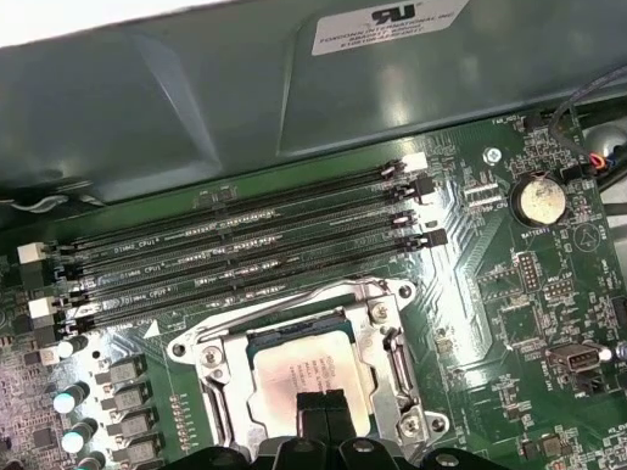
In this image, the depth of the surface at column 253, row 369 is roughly 19 centimeters.
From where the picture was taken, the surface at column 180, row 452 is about 19 centimeters away.
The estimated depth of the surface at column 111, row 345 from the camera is 19 centimeters.
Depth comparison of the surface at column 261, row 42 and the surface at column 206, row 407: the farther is the surface at column 206, row 407.
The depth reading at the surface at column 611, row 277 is 21 centimeters.
